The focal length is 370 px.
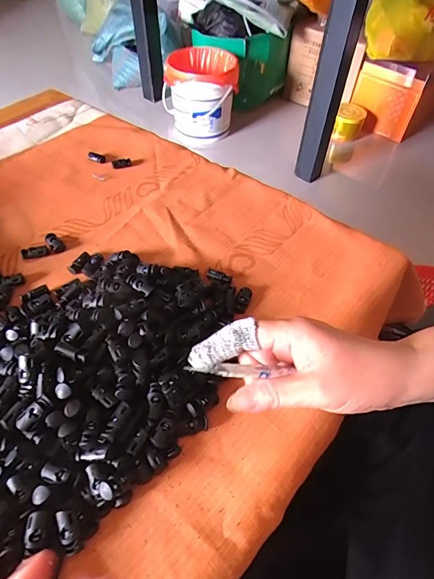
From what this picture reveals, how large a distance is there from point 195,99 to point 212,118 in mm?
90

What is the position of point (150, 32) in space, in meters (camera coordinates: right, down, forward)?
(-0.262, -1.019, 1.454)

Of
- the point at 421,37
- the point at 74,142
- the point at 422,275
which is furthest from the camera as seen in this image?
the point at 421,37

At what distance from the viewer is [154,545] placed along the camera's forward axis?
0.795ft

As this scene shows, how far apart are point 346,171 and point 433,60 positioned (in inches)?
19.66

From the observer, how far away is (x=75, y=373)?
27.6 cm

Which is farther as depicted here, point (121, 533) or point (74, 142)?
point (74, 142)

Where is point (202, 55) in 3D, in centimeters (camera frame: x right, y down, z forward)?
(-5.5, -87.6, 136.8)

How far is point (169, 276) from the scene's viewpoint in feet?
1.18

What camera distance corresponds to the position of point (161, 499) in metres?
0.26

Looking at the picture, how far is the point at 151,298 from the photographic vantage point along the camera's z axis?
341 mm

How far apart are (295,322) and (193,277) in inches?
6.23

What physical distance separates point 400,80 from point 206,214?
142.0 cm

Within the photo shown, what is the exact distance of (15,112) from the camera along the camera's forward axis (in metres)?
0.61

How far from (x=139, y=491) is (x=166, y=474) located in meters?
0.02

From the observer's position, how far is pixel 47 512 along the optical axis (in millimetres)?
238

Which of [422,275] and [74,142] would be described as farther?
[422,275]

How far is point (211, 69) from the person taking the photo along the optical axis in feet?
4.60

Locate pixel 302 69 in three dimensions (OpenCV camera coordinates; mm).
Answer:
(365, -943, 1571)

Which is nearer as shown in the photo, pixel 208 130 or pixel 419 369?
pixel 419 369

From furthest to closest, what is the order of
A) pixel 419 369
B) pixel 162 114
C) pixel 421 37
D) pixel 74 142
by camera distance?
pixel 162 114, pixel 421 37, pixel 74 142, pixel 419 369

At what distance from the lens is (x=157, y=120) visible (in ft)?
5.57

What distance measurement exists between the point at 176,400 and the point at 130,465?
0.178 feet
